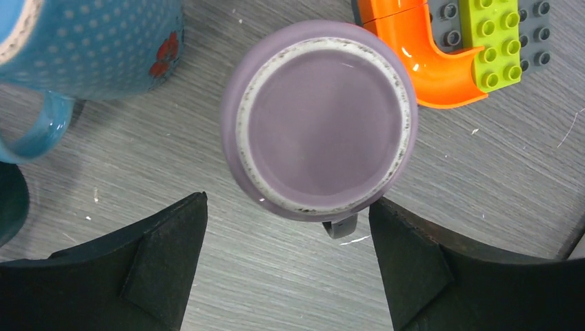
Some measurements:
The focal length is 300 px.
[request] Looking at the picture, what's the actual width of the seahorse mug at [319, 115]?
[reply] 0.078 m
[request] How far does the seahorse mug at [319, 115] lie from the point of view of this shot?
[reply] 0.112 m
